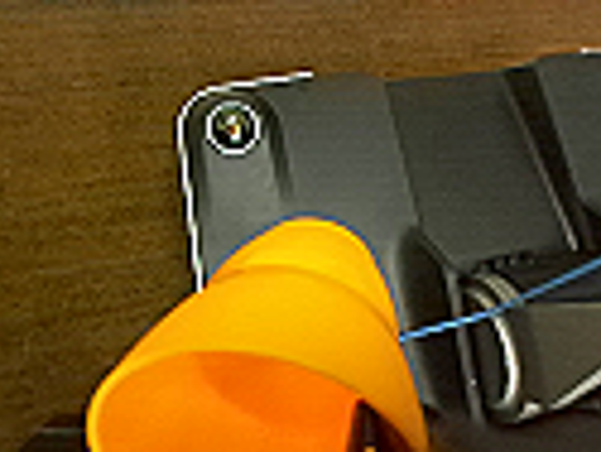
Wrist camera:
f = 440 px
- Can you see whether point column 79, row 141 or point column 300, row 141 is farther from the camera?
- point column 79, row 141
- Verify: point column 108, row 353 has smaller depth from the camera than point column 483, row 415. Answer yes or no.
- no
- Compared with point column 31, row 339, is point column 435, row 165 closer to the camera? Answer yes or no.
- yes
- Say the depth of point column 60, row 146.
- 63.6 centimetres
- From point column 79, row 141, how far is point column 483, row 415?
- 60.5 centimetres
